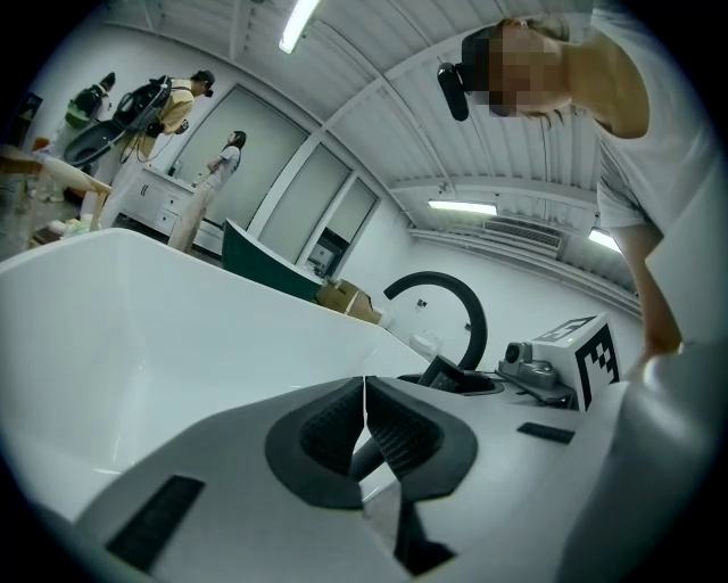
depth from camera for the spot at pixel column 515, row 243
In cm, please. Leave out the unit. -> 223.1
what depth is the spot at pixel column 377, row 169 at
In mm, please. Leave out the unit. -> 2945
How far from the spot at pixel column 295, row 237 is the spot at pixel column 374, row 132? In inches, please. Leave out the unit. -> 86.9
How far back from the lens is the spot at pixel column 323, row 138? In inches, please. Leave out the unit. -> 93.5
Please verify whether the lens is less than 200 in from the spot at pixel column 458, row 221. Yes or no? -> Yes
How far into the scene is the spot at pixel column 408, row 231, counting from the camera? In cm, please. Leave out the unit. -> 417.1
